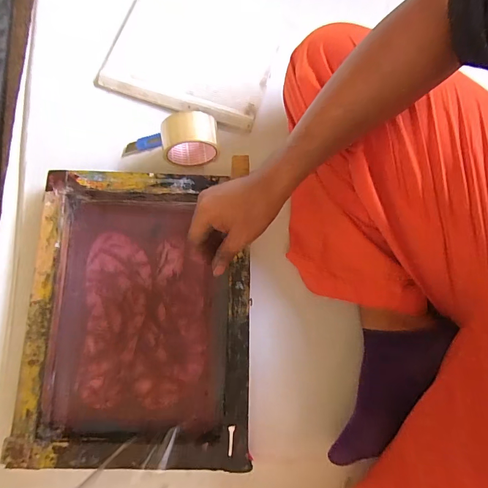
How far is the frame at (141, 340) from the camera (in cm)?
51.0
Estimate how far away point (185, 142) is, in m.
0.54
